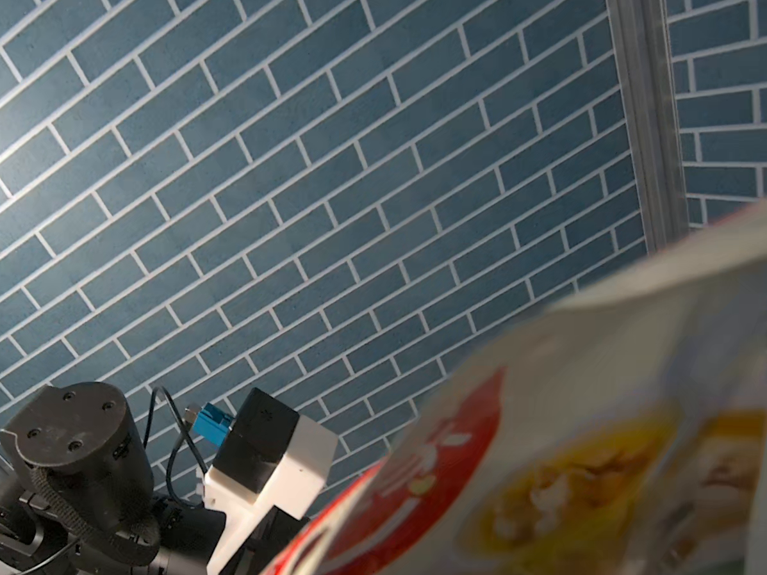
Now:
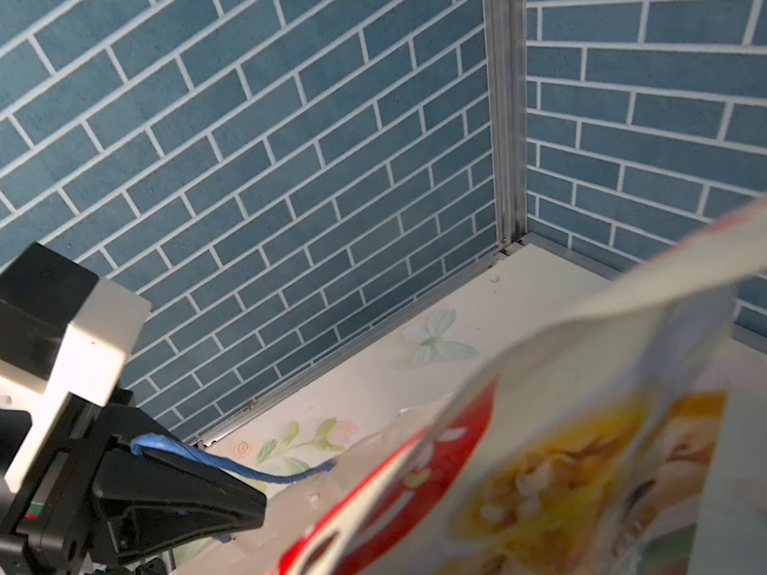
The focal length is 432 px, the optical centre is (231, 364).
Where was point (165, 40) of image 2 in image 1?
[316, 190]
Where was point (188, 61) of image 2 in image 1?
[335, 204]
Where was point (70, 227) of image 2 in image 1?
[222, 338]
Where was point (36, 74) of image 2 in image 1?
[212, 223]
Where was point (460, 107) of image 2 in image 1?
[610, 226]
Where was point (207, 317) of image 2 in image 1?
[337, 422]
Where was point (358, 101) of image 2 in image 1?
[496, 227]
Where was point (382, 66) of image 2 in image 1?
[520, 196]
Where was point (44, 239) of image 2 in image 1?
[200, 348]
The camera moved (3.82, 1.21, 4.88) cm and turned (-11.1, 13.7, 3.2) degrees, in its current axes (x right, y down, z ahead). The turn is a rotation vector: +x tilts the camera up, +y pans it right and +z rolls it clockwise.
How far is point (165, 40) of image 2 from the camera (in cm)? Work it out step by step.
Same point in image 1: (316, 190)
Lens distortion: small, but non-square pixels can throw off triangulation
Estimated depth ≈ 47.2 cm
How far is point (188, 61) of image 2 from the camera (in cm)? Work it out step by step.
Same point in image 1: (335, 204)
Lens distortion: small, but non-square pixels can throw off triangulation
Estimated depth ≈ 48.9 cm
